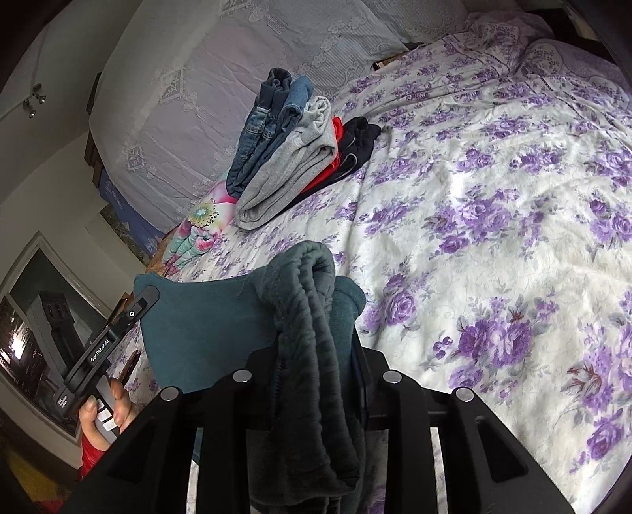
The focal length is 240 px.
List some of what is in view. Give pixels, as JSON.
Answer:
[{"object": "pants", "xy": [205, 328]}, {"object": "ribbed waistband", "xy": [308, 285]}]

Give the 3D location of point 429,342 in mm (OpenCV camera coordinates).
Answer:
(60, 39, 116)

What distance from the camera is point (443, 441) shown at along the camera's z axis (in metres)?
0.059

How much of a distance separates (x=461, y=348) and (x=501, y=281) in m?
0.044

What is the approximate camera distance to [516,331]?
8.4 cm

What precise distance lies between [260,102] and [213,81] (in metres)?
0.591

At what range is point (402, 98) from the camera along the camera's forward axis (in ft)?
1.340

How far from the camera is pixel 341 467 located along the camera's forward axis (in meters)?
0.063

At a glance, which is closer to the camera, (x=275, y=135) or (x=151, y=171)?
(x=275, y=135)

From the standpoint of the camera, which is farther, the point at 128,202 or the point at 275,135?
the point at 128,202

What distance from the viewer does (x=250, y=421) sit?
6.5 centimetres

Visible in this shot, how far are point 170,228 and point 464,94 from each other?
143.4 centimetres

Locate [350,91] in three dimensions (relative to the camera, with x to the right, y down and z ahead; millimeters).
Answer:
(85, -464, 506)

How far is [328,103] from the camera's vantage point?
13.97 inches

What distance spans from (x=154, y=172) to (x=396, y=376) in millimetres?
1293

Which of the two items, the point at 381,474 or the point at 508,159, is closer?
the point at 381,474

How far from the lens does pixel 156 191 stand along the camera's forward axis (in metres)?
1.011

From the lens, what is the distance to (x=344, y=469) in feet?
0.205
